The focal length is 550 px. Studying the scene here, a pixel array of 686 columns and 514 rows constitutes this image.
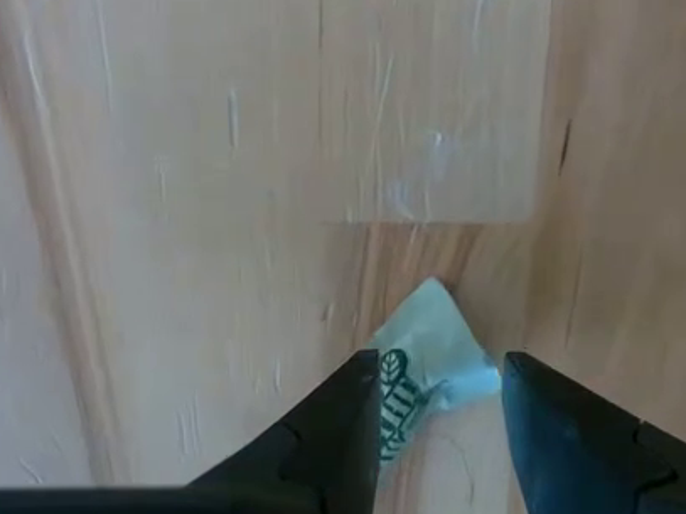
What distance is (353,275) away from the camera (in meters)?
0.11

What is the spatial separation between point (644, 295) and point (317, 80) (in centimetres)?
8.0

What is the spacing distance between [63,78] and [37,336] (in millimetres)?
55

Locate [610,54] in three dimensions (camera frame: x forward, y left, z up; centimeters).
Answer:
(9.7, -4.9, 3.7)

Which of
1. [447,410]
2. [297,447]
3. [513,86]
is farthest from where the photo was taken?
[447,410]

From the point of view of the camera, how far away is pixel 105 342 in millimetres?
123

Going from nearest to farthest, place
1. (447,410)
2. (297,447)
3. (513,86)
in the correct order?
(297,447)
(513,86)
(447,410)

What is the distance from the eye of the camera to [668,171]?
102 millimetres

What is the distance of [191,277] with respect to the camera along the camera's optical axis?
0.382 feet

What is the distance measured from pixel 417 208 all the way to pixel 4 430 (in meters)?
0.11

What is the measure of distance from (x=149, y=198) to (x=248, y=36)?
0.121 ft

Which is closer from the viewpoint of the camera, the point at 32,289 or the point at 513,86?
the point at 513,86

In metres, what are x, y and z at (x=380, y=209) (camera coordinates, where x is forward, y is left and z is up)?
(0.109, -0.008, 0.009)

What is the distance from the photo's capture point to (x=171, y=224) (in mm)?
114

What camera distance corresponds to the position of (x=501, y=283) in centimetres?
11.1

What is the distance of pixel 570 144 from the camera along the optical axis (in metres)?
0.10

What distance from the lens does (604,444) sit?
0.06 metres

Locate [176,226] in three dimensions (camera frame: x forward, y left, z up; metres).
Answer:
(0.114, 0.033, 0.006)

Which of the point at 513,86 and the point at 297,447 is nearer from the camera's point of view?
the point at 297,447

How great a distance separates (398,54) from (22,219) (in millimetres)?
82

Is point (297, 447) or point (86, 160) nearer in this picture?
point (297, 447)

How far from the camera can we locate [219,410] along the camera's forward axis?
0.12m

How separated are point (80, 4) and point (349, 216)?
0.06 meters
